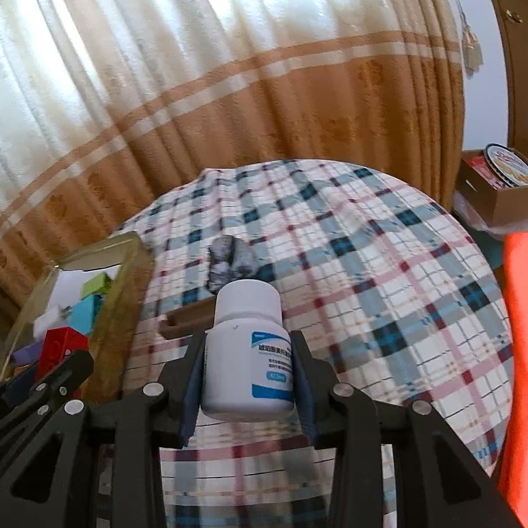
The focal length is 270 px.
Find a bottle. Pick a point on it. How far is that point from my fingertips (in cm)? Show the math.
Where the fingertips would meet: pixel (247, 342), depth ~ 12.9 cm
Bottle: pixel (247, 352), depth ~ 9.1 cm
Forward = object depth - fingertip depth = 9.1 - 12.9 = -3.8 cm
Right of the fingertips ~ 0.0 cm
Down from the fingertips ~ -0.7 cm
Distance = sqrt(forward**2 + right**2 + down**2) = sqrt((-3.8)**2 + 0.0**2 + (-0.7)**2) = 3.9 cm
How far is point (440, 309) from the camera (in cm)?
16.0
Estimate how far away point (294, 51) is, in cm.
47.1
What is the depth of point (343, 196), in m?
0.289
